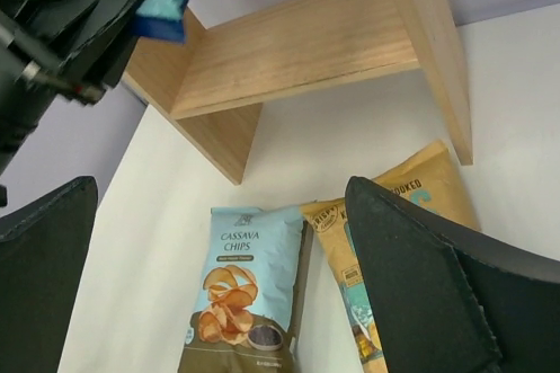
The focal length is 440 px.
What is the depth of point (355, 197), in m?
0.142
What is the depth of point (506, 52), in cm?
67.2
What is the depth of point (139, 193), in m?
0.979
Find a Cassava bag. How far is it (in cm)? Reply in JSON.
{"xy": [240, 305], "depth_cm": 57.8}
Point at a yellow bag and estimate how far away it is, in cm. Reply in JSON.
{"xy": [443, 185], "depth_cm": 52.5}
